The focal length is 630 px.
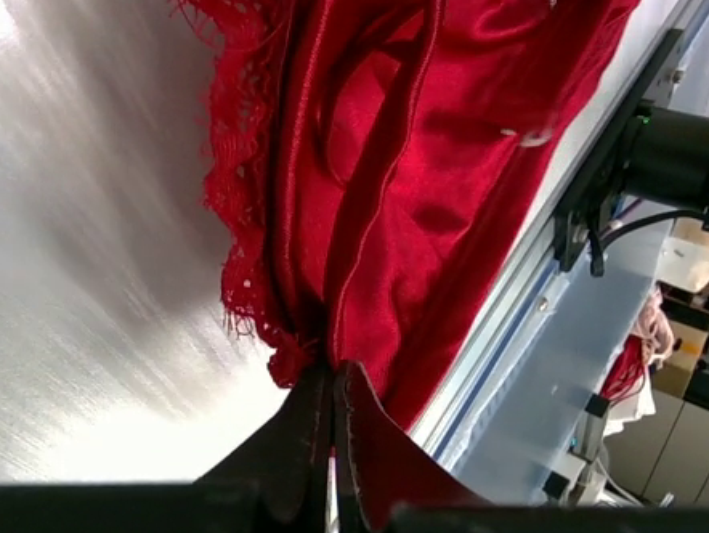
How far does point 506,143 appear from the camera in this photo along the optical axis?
200 millimetres

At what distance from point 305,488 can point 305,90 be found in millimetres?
76

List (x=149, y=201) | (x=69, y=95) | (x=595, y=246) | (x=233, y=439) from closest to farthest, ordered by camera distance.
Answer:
(x=69, y=95), (x=149, y=201), (x=233, y=439), (x=595, y=246)

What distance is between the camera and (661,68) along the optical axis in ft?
1.520

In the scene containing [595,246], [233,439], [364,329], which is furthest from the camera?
[595,246]

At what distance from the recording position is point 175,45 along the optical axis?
0.418 ft

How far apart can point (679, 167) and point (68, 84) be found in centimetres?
40.7

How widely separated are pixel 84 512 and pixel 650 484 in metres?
4.982

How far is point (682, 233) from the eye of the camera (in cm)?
90.1

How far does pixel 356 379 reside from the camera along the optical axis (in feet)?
0.414

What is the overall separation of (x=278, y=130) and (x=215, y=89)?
1.5 centimetres

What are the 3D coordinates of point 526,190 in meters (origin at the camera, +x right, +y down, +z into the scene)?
(0.057, -0.025, 0.210)

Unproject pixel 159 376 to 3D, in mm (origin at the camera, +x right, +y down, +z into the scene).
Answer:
(-50, 28, 156)

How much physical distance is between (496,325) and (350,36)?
10.67 inches

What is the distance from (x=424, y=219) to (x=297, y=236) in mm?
67

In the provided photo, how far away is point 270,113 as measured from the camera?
122mm

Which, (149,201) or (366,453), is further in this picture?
(149,201)

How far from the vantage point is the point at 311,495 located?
72mm

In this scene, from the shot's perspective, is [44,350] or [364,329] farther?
[364,329]

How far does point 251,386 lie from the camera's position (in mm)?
192

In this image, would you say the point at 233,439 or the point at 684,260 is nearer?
the point at 233,439

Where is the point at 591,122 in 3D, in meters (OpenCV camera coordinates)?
(0.147, -0.089, 0.400)

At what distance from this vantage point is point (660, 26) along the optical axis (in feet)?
1.500
